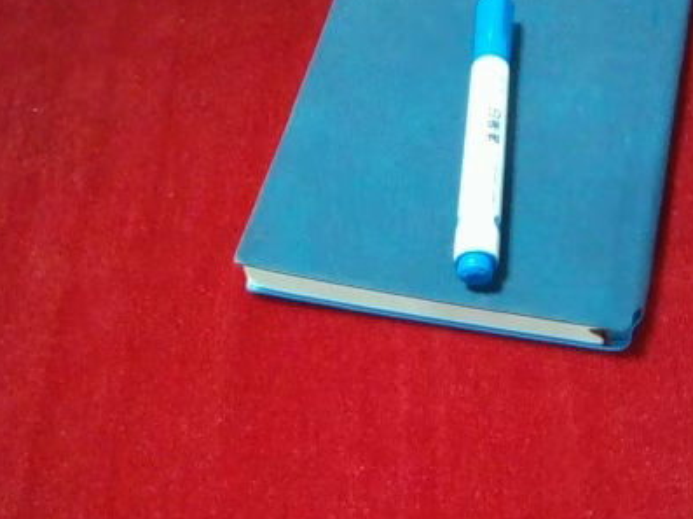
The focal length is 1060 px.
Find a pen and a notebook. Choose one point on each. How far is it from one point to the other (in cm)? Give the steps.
Pen: pixel (487, 98), depth ≈ 42.5 cm
Notebook: pixel (351, 221), depth ≈ 41.5 cm
Offset in the image plane ≈ 7.4 cm
Depth offset = 42.5 - 41.5 = 1.0 cm
Total distance = √(offset in the image plane² + depth offset²) = √(7.4² + 1.0²) = 7.5 cm
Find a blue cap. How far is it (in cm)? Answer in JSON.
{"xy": [496, 6], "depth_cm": 44.8}
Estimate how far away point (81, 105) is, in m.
0.479
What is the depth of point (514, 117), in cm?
43.8
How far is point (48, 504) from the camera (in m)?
0.379
